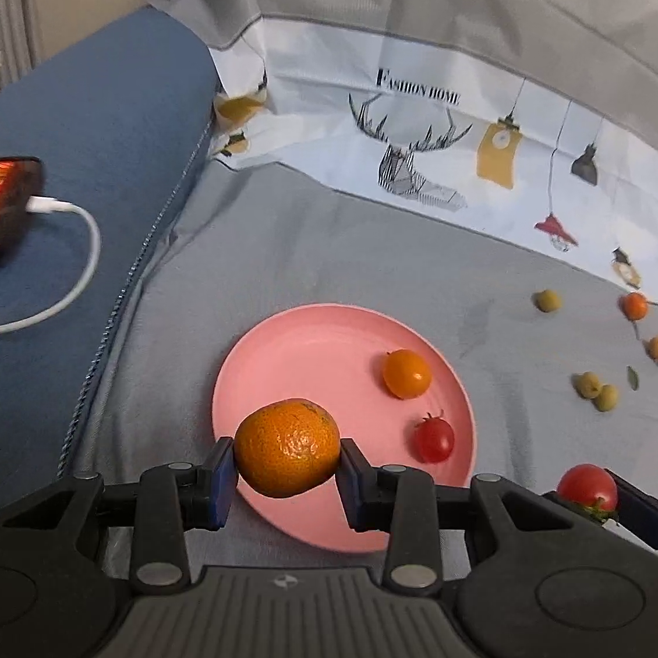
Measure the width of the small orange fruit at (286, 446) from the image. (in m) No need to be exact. Approx. 0.03m.
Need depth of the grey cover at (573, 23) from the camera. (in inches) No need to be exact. Approx. 16in.
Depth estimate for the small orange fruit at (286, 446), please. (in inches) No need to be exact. Approx. 5in.
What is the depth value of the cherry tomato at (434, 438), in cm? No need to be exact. Approx. 31cm.
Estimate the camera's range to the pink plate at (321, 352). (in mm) Approx. 354mm.
